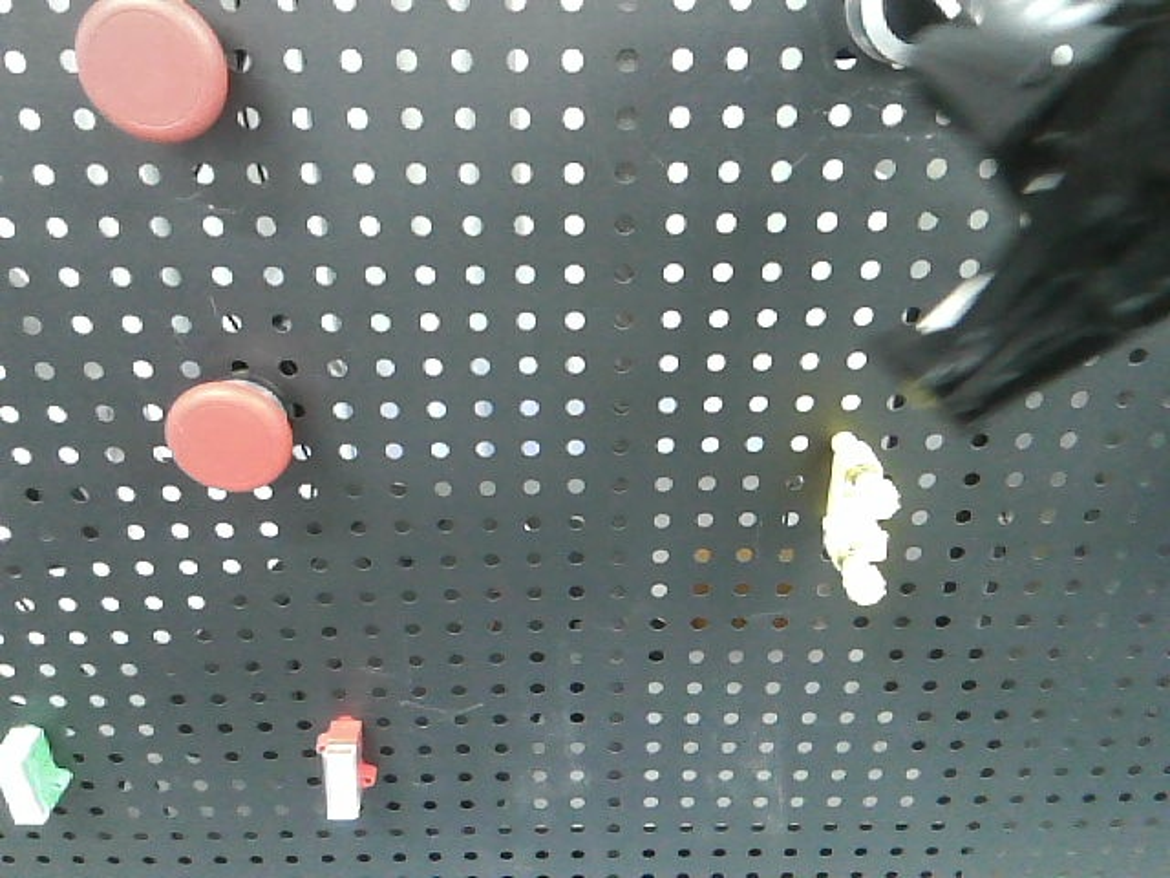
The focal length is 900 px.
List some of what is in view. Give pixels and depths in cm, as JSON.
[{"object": "black perforated pegboard panel", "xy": [412, 460], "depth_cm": 31.5}]
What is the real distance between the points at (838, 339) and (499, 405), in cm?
11.6
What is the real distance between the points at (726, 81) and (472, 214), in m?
0.085
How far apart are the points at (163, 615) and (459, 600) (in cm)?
11.3
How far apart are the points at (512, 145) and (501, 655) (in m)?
0.195
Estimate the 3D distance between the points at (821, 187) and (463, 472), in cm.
15.2
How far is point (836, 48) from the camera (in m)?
0.260
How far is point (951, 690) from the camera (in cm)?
36.7
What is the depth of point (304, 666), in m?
0.356
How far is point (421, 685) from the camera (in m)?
0.361
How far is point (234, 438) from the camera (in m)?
0.283
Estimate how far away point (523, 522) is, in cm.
32.8
